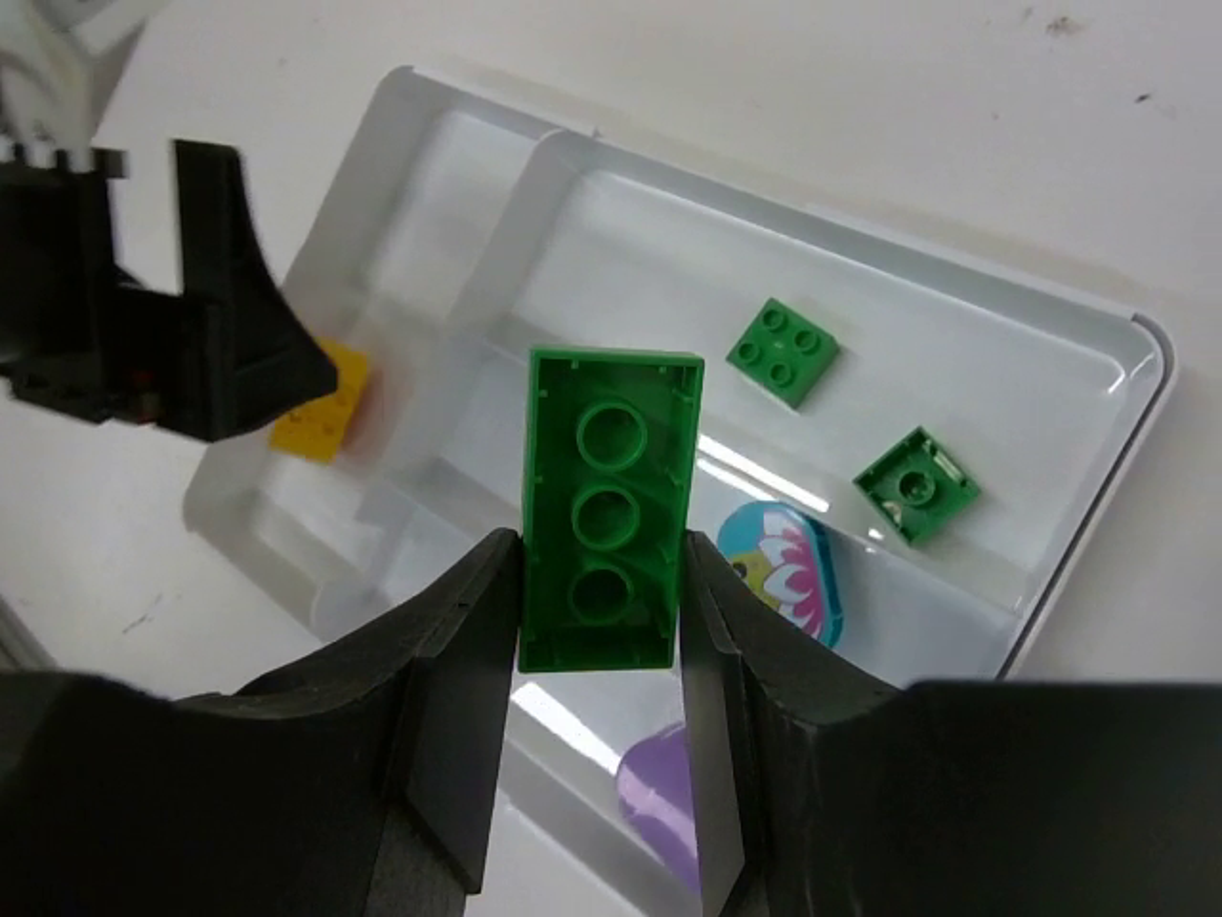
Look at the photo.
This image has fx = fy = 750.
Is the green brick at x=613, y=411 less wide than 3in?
Yes
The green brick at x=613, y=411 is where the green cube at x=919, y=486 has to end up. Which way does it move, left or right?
left
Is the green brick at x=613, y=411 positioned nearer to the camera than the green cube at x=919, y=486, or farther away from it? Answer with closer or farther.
closer
